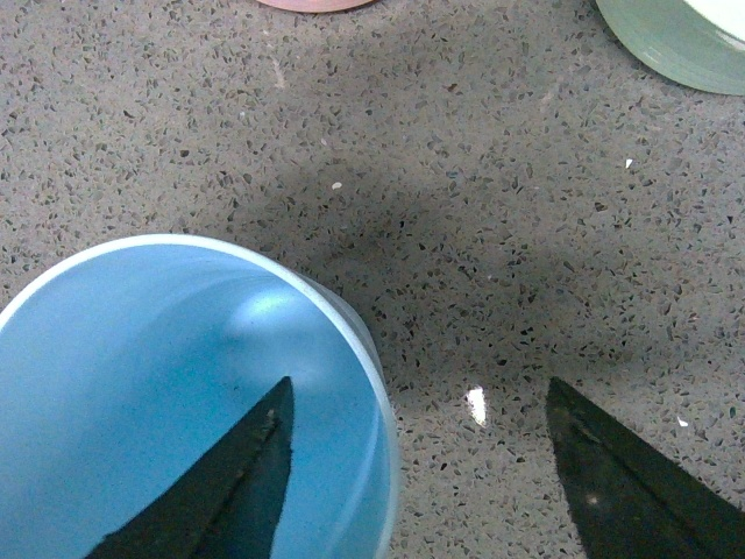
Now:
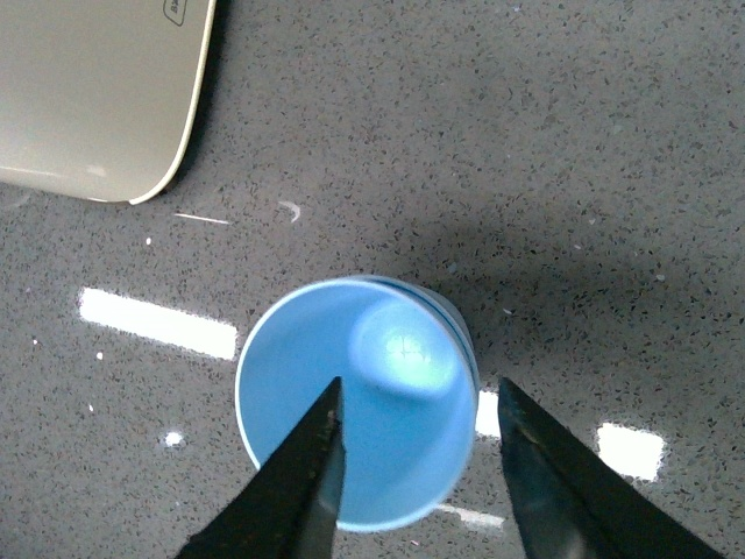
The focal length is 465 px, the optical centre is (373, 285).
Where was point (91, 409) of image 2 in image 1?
out of view
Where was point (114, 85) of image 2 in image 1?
out of view
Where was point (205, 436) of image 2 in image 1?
out of view
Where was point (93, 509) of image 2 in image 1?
out of view
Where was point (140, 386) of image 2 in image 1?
out of view
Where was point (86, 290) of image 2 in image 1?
out of view
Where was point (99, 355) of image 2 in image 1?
out of view
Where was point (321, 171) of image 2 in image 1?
out of view
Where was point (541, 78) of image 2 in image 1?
out of view
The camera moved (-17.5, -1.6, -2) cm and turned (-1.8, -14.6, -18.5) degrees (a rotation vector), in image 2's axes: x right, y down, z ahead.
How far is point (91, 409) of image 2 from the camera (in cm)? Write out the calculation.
Match in image 1: out of view, so can't triangulate
Depth: about 31.3 cm
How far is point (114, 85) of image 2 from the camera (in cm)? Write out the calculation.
Match in image 1: out of view, so can't triangulate
Depth: about 22.3 cm
